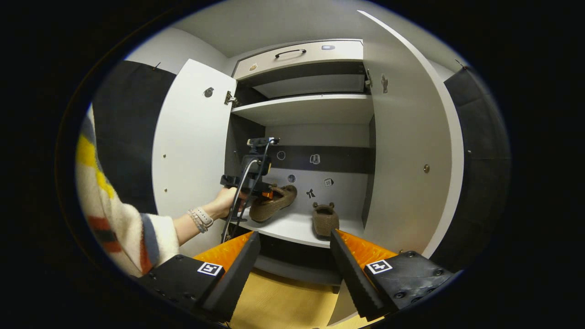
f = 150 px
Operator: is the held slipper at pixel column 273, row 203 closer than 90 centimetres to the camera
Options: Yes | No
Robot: Yes
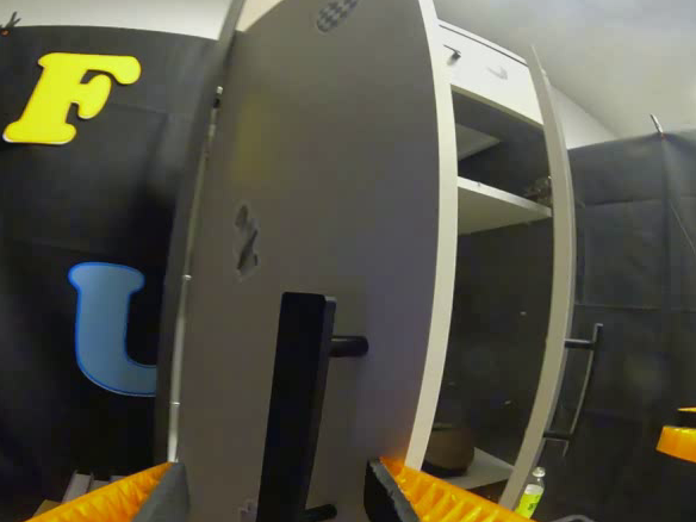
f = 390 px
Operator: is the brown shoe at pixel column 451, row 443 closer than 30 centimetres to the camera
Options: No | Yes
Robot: No
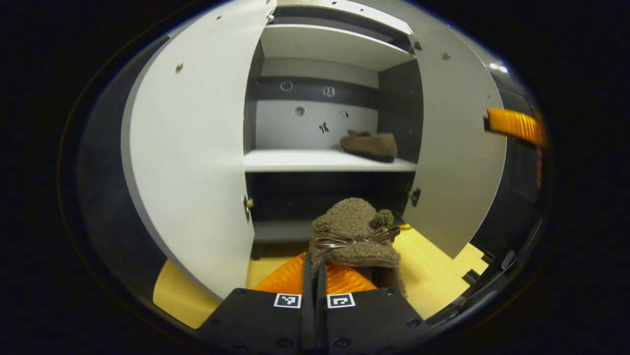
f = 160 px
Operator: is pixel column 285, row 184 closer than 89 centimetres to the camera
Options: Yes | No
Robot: Yes
